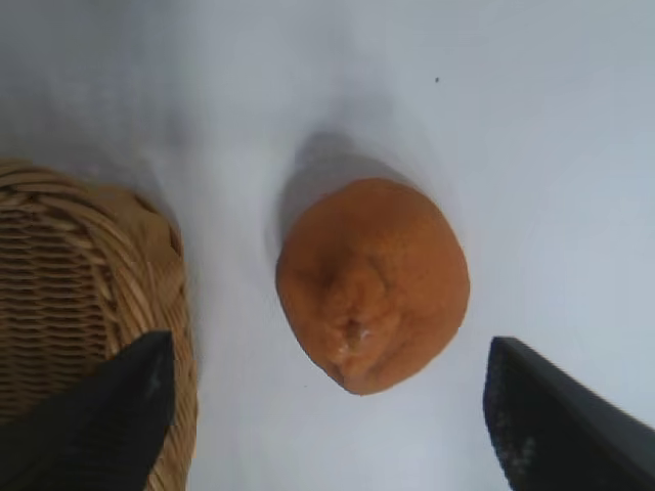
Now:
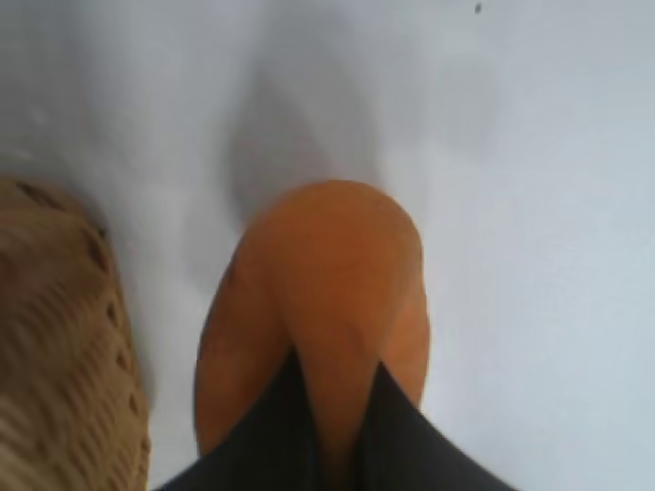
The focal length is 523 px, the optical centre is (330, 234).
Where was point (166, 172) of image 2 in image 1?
[221, 192]
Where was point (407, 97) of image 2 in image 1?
[389, 138]
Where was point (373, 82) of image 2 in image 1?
[365, 128]
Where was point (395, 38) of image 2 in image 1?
[380, 99]
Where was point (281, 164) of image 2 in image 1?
[303, 185]
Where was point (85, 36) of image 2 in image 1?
[174, 99]
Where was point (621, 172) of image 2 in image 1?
[537, 188]
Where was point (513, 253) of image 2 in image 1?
[468, 248]
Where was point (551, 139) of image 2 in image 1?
[487, 165]
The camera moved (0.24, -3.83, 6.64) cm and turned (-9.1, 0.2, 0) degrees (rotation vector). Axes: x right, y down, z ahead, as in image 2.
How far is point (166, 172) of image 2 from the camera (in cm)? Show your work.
In image 1: (221, 192)
Lens distortion: small
With the camera's turn undone = (221, 192) rotated by (9.1, -0.2, 0) degrees = (216, 107)
Shift in y = 107 - 172 = -65 px
Pixels from centre = 107 - 234 = -127 px
Depth = (focal length · move down - pixels from centre · move ahead) / shift = (523 · (-3.83) - (-127) · 6.64) / (-65) = (-2003.09 - (-843.28)) / (-65) = -1159.81 / (-65) = 17.8 cm
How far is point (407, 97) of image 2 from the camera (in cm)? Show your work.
In image 1: (389, 138)
Lens distortion: small
With the camera's turn undone = (389, 138) rotated by (9.1, -0.2, 0) degrees = (390, 49)
Shift in y = 49 - 97 = -48 px
Pixels from centre = 49 - 234 = -185 px
Depth = (focal length · move down - pixels from centre · move ahead) / shift = (523 · (-3.83) - (-185) · 6.64) / (-48) = (-2003.09 - (-1228.4)) / (-48) = -774.69 / (-48) = 16.1 cm
